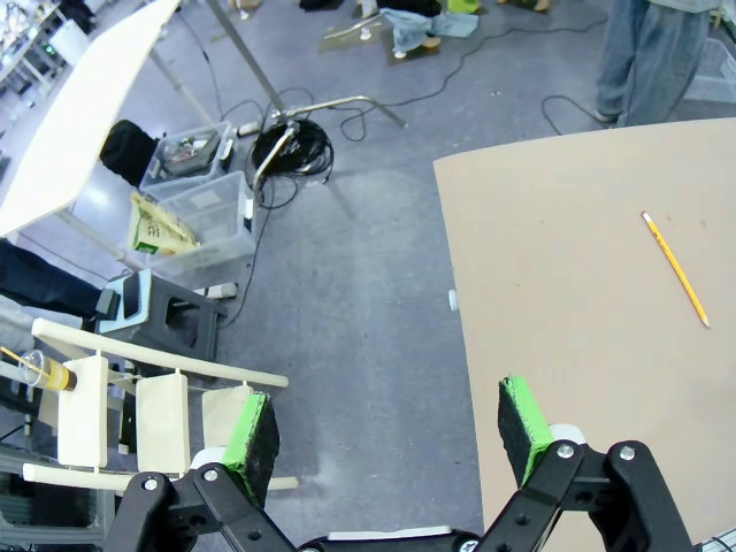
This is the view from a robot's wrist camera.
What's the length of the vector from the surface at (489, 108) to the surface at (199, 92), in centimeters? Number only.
191.1
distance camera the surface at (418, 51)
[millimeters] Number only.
1970
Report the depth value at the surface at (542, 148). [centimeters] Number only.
55.9
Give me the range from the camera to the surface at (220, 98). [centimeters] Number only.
234.3
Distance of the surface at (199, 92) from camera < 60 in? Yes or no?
No.
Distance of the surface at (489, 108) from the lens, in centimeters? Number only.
169.7
